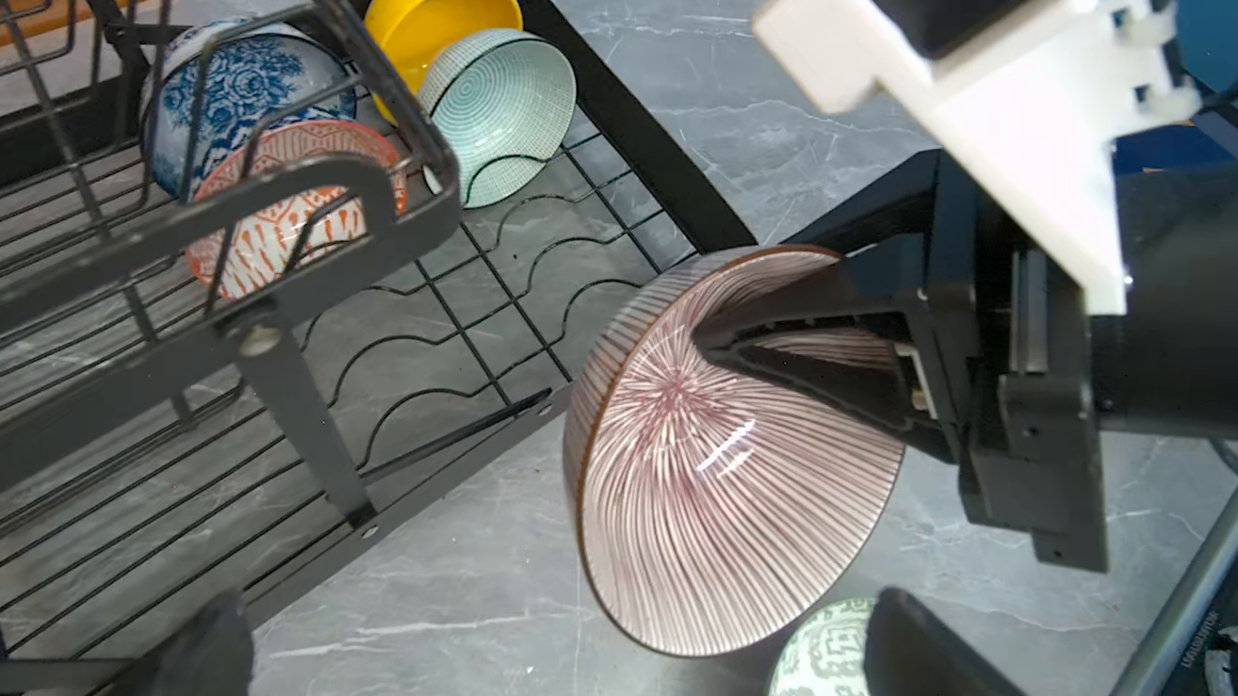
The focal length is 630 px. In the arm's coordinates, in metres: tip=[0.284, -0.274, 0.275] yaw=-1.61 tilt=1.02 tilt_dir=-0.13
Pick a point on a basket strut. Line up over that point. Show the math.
Basket strut: pixel (309, 421)
Going straight down, the gripper lands at: (478, 662)
Error right in the picture ≈ -0.058 m
Error up in the picture ≈ 0.051 m
Picture right, in the arm's axes = (cos(yaw), sin(yaw)) = (cos(-1.61), sin(-1.61)) = (-0.039, -0.999)
Picture up, in the arm's axes = (-sin(yaw), cos(yaw)) = (0.999, -0.039)
Move = error right × picture right + error up × picture up = -0.058 × (-0.039, -0.999) + 0.051 × (0.999, -0.039) = (0.053, 0.056) m
Goal = tip + move = (0.284, -0.274) + (0.053, 0.056) = (0.337, -0.218) m
Distance to move = √(0.053² + 0.056²) = 0.077 m
Lined up before the move (within 0.02 m)? 0.077 ≥ 0.02, so no
